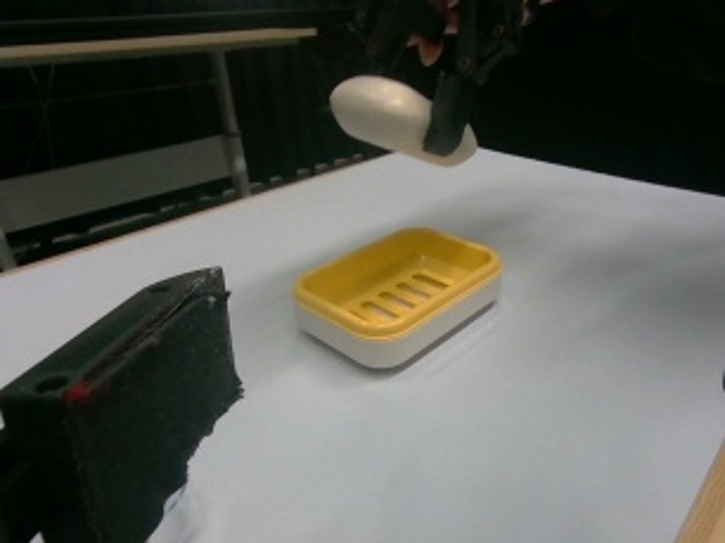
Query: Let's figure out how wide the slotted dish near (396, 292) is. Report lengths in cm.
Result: ~13.6cm
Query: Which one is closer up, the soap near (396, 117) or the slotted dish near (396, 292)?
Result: The soap
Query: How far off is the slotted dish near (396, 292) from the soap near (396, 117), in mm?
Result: ~151mm
